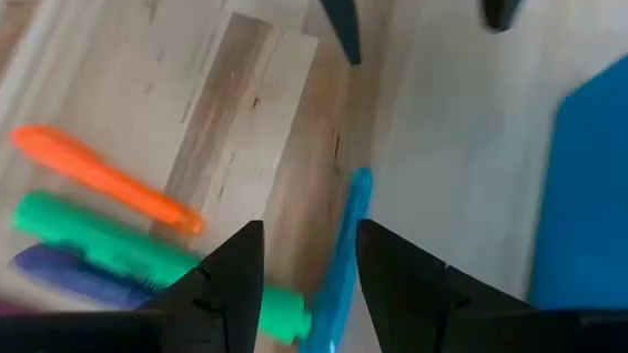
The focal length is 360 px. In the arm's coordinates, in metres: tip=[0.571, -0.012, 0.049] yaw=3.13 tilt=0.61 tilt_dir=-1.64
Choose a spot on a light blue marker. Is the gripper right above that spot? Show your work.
Light blue marker: at (337, 263)
Where the gripper would land: (299, 241)
Offset right in the image ≈ 0.016 m
Offset up in the image ≈ -0.010 m
Image right, in the arm's axes = (cos(yaw), sin(yaw)) = (cos(3.13), sin(3.13)) = (-1.000, 0.012)
Image up, in the arm's axes = (-sin(yaw), cos(yaw)) = (-0.012, -1.000)
Move = offset right × image right + offset up × image up = 0.016 × (-1.000, 0.012) + (-0.010) × (-0.012, -1.000) = (-0.016, 0.010) m
New position = tip + move = (0.571, -0.012) + (-0.016, 0.010) = (0.555, -0.002) m
Distance to move = √((-0.016)² + 0.010²) = 0.019 m
Lined up (within 0.02 m)? 0.019 < 0.02, so yes
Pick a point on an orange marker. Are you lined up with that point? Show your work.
Orange marker: at (100, 174)
Where the gripper would land: (299, 241)
Offset right in the image ≈ -0.083 m
Offset up in the image ≈ 0.025 m
Image right, in the arm's axes = (cos(yaw), sin(yaw)) = (cos(3.13), sin(3.13)) = (-1.000, 0.012)
Image up, in the arm's axes = (-sin(yaw), cos(yaw)) = (-0.012, -1.000)
Move = offset right × image right + offset up × image up = -0.083 × (-1.000, 0.012) + 0.025 × (-0.012, -1.000) = (0.083, -0.026) m
New position = tip + move = (0.571, -0.012) + (0.083, -0.026) = (0.654, -0.038) m
Distance to move = √(0.083² + (-0.026)²) = 0.087 m
Lined up (within 0.02 m)? 0.087 ≥ 0.02, so no
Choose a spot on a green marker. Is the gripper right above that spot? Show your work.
Green marker: at (145, 258)
Where the gripper would land: (299, 241)
Offset right in the image ≈ -0.060 m
Offset up in the image ≈ -0.008 m
Image right, in the arm's axes = (cos(yaw), sin(yaw)) = (cos(3.13), sin(3.13)) = (-1.000, 0.012)
Image up, in the arm's axes = (-sin(yaw), cos(yaw)) = (-0.012, -1.000)
Move = offset right × image right + offset up × image up = -0.060 × (-1.000, 0.012) + (-0.008) × (-0.012, -1.000) = (0.060, 0.007) m
New position = tip + move = (0.571, -0.012) + (0.060, 0.007) = (0.631, -0.005) m
Distance to move = √(0.060² + 0.007²) = 0.060 m
Lined up (within 0.02 m)? 0.060 ≥ 0.02, so no
